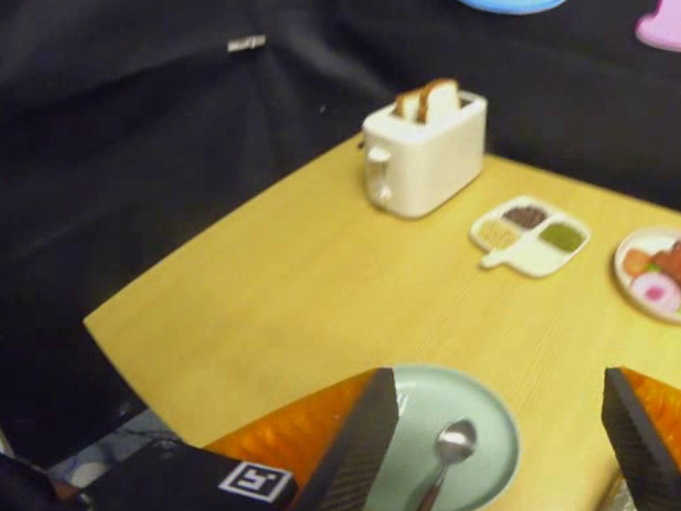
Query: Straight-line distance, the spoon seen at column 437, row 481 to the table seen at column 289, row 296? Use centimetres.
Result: 34.7
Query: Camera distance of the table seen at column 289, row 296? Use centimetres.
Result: 62.1
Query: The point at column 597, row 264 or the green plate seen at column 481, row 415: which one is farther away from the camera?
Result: point at column 597, row 264
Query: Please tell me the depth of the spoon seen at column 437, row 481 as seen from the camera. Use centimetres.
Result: 37.0
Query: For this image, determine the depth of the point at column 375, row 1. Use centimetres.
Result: 82.0
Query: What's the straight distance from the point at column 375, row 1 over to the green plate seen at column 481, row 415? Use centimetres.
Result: 93.5
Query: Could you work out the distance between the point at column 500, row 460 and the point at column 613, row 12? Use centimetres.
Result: 79.2
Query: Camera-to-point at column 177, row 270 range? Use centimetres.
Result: 69.5
